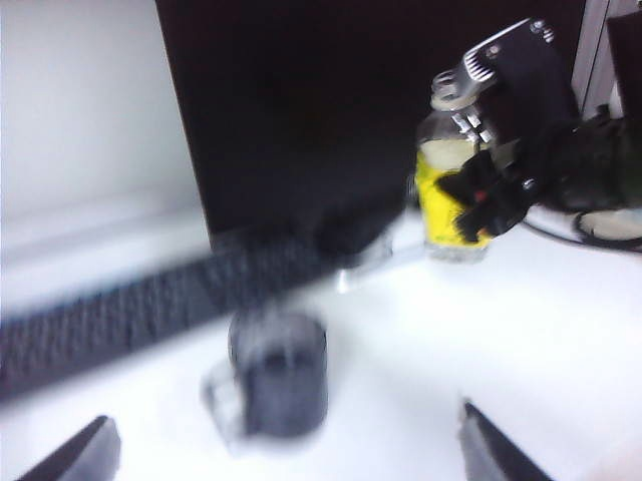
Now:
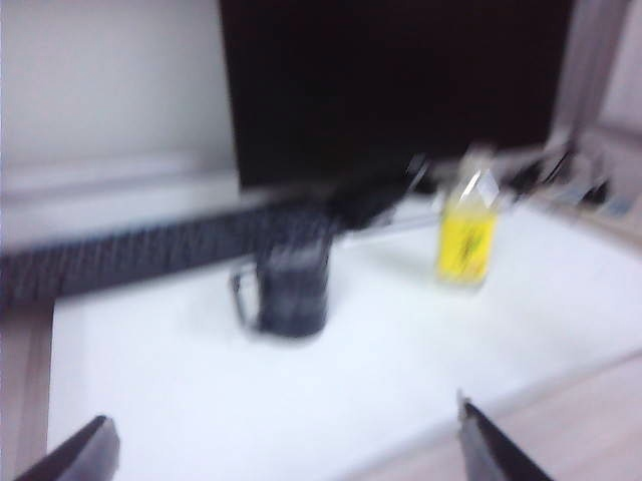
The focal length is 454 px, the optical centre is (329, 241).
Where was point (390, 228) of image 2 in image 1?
[392, 262]
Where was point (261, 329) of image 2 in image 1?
[249, 434]
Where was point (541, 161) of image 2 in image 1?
hidden
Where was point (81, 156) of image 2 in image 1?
[12, 216]
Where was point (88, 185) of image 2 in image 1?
[26, 249]
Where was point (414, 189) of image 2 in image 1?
[411, 205]
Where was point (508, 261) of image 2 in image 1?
[529, 292]
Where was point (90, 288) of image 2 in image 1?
[35, 388]
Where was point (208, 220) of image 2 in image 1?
[176, 272]
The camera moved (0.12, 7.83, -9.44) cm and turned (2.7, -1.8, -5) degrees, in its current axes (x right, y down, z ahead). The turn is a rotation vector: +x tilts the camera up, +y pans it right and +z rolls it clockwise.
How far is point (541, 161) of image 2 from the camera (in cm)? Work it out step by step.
In image 1: hidden, so can't triangulate
Depth ≈ 92.8 cm
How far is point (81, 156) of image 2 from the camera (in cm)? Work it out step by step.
In image 1: (12, 216)
Lens distortion: small
Without the rotation = (12, 216) rotated by (-2.7, 1.8, 5) degrees = (36, 211)
Parallax in y = 211 - 156 = 55 px
Pixels from centre = 211 - 241 = -30 px
Depth = (focal length · move down - pixels from centre · move ahead) / parallax = (454 · 7.83 - (-30) · (-9.44)) / 55 = (3554.82 - 283.2) / 55 = 3271.62 / 55 = 59.5 cm
